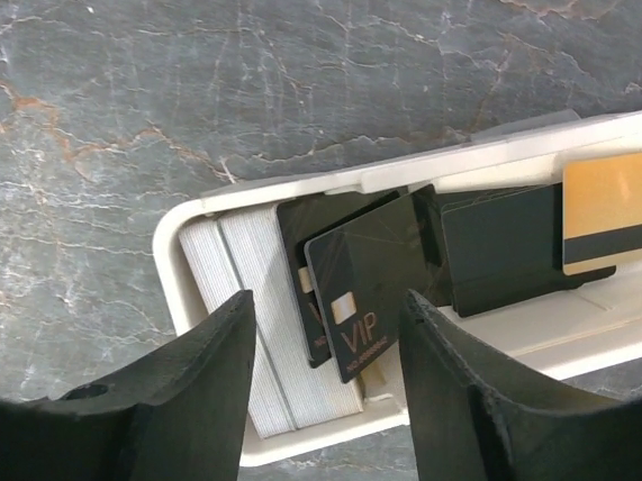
the black card marked VIP at 369,287 vs the gold card at 634,205, which is further away Answer: the gold card
Can you see whether the long white tray at 191,210 or the credit cards at 498,243 is farther from the camera? Answer: the credit cards
Checking: how far is the long white tray at 191,210 from the gold card at 634,205 (cm)? Answer: ~21.2 cm
How far is the surface at 407,69 from where the picture was taken (cm)? Answer: ~21.6 cm
Am I right that the surface at 211,210 is closer to the camera than the surface at 207,12, or not? Reply YES or NO. Answer: YES
Tell me how far into the scene the surface at 537,11 sits, measured from the camera. Answer in cm. Answer: ~22.0 cm
